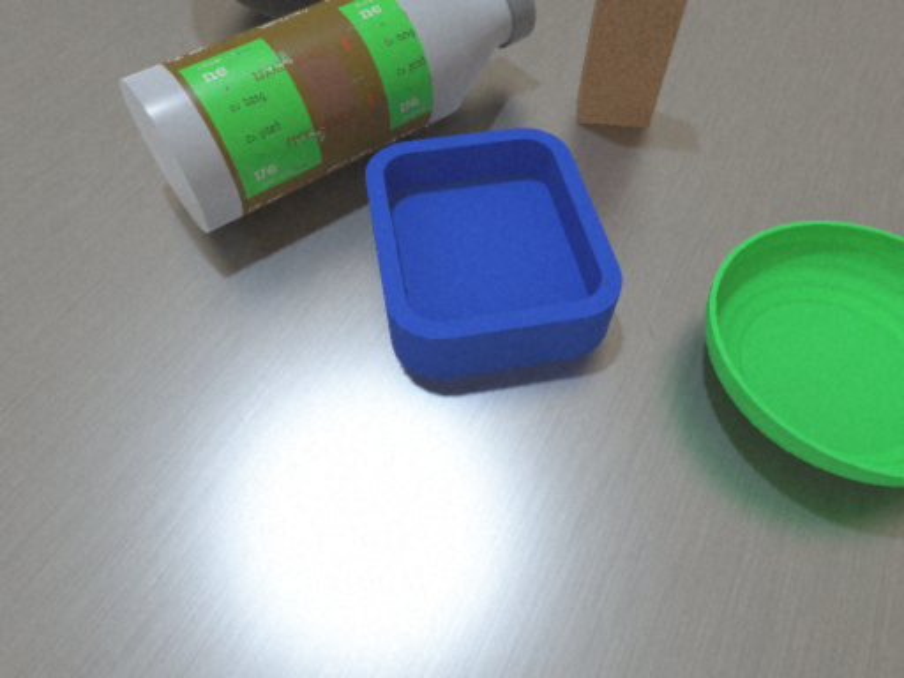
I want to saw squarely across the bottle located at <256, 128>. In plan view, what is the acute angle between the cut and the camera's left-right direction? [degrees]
53
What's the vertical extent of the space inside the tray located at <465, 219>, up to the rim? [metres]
0.019
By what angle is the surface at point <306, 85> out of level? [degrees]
45
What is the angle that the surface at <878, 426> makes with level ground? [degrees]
0
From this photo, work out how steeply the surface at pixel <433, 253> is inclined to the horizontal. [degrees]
0
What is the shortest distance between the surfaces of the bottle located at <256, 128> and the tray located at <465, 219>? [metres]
0.010
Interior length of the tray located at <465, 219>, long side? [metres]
0.085
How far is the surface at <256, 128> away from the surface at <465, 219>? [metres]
0.088
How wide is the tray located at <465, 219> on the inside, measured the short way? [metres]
0.070
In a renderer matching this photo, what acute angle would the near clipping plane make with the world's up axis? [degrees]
56
